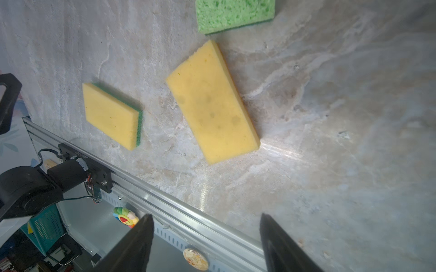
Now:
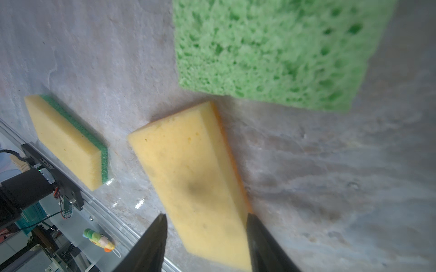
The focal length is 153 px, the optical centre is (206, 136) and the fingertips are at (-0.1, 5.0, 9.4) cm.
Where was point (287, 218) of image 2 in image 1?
[269, 109]
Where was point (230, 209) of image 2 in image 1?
[234, 100]
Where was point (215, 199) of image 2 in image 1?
[224, 97]
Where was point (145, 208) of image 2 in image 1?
[171, 157]
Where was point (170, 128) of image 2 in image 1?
[194, 57]
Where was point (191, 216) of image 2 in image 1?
[209, 123]
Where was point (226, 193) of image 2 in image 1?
[230, 90]
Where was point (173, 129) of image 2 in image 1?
[196, 57]
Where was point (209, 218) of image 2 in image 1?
[221, 117]
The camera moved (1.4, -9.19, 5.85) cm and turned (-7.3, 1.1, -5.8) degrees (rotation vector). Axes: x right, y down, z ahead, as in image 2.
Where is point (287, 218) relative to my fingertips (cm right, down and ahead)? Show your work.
Same point in image 1: (269, 109)
Lens distortion: small
With the camera's turn undone = (269, 109) rotated by (7.3, -1.1, 5.8) degrees = (271, 95)
Parallax in y = 95 - 218 = -123 px
Pixels from centre = 95 - 136 = -41 px
Depth = (focal length * move down - pixels from centre * move ahead) / parallax = (153 * (-9.19) - (-41) * 5.85) / (-123) = (-1406.07 - (-239.85)) / (-123) = -1166.22 / (-123) = 9.5 cm
Right of the camera ~ 5.1 cm
Down from the camera ~ 4.8 cm
Offset = (right, down, depth) - fingertips = (5.1, 4.8, 9.5) - (-0.1, 5.0, 9.4) = (5.2, -0.2, 0.1) cm
Between the fingers? no
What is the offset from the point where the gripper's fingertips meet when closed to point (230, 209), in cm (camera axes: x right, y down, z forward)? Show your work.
Same point in image 1: (234, 100)
Lens distortion: small
With the camera's turn undone = (234, 100) rotated by (7.3, -1.1, 5.8) degrees = (237, 82)
Parallax in y = 82 - 209 = -127 px
Pixels from centre = 82 - 136 = -54 px
Depth = (focal length * move down - pixels from centre * move ahead) / parallax = (153 * (-9.19) - (-54) * 5.85) / (-127) = (-1406.07 - (-315.9)) / (-127) = -1090.17 / (-127) = 8.6 cm
Right of the camera ~ 1.3 cm
Down from the camera ~ 3.9 cm
Offset = (right, down, depth) - fingertips = (1.3, 3.9, 8.6) - (-0.1, 5.0, 9.4) = (1.4, -1.1, -0.8) cm
Between the fingers? maybe
